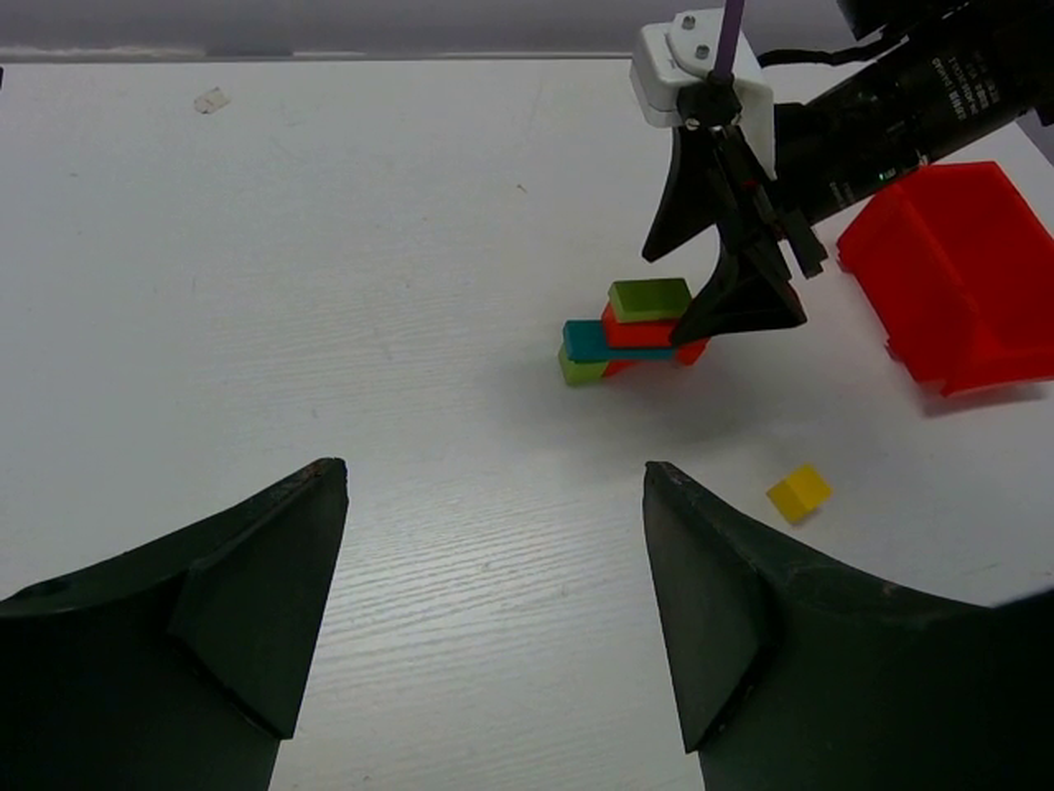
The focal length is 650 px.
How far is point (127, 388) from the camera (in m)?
0.402
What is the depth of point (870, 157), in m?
0.305
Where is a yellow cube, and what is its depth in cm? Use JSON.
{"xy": [802, 490], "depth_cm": 41.4}
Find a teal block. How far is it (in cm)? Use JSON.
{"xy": [583, 336], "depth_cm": 42.9}
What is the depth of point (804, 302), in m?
0.525
